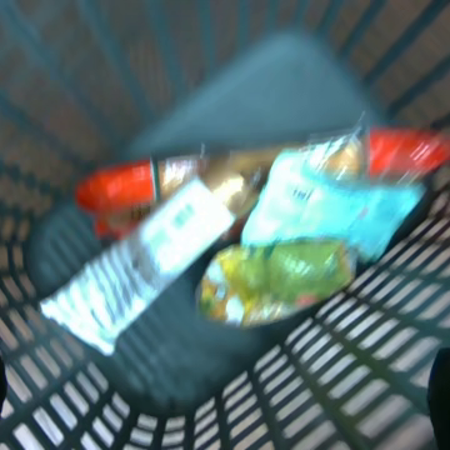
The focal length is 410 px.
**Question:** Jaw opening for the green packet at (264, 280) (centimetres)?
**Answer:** The green packet at (264, 280): about 6.4 cm.

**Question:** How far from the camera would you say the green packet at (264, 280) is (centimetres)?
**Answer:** Maybe 34.6 cm.

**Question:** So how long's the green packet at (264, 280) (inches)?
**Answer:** It comes to about 5.2 in.

